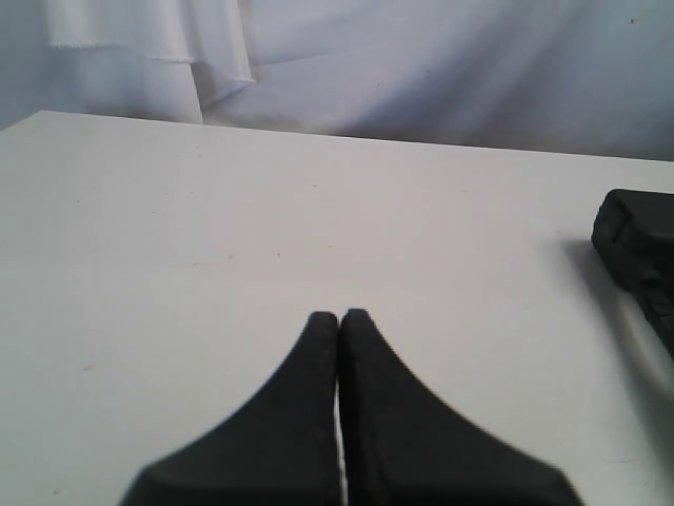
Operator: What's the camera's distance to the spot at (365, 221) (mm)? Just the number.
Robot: 523
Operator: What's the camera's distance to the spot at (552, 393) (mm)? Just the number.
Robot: 344
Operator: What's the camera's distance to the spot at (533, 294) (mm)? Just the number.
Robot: 429
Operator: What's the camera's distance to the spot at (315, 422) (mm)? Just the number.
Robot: 71
